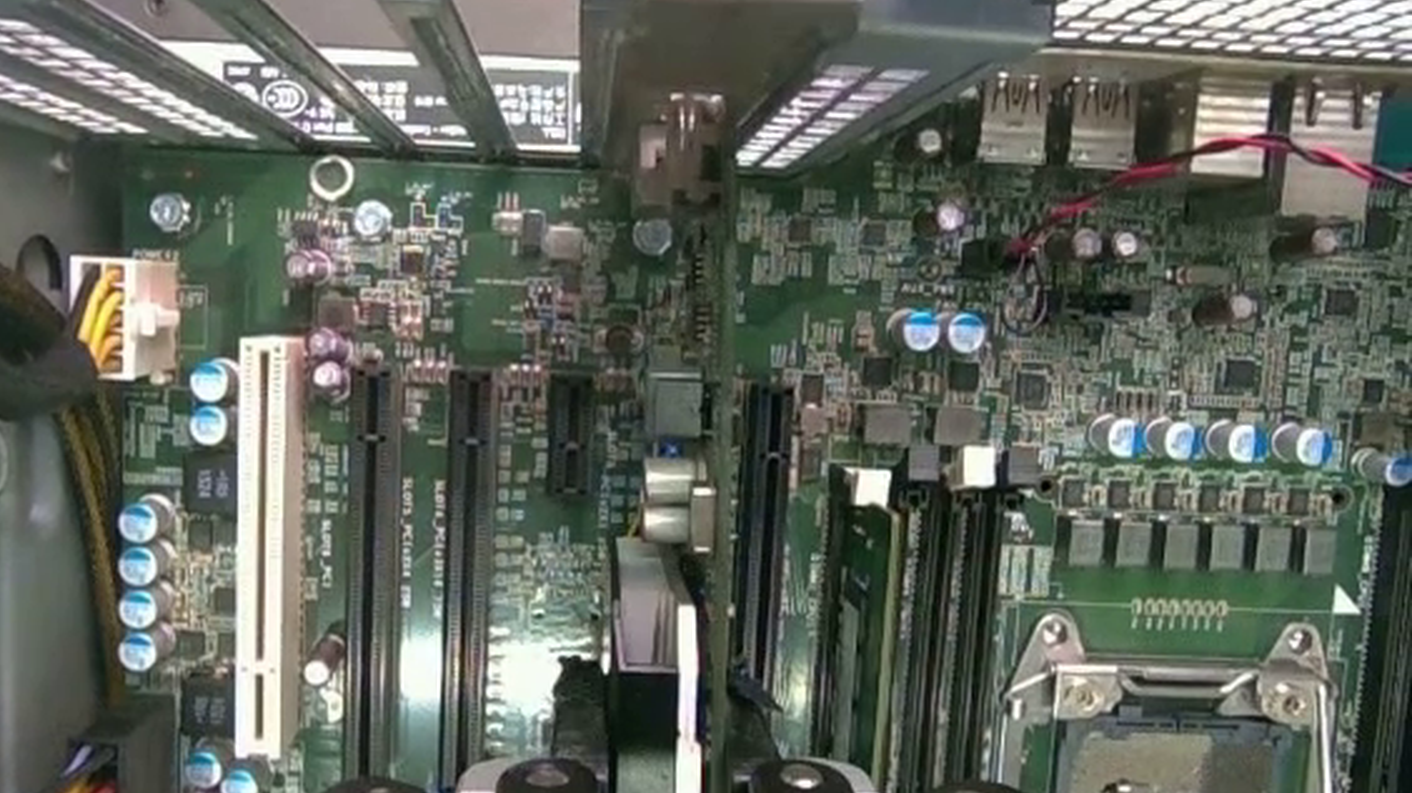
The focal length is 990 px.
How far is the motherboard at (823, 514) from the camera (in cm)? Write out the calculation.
True size ≈ 27.2 cm
Opposite edges: (127, 470), (1376, 549)
Apparent size = √((1376 - 127)² + (549 - 470)²) = 1251 px
Depth = focal length × true size / apparent size = 990 × 27.2 / 1251 = 21.5 cm
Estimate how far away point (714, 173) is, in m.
0.184
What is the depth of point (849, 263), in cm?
20.8
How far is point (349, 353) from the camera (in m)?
0.203
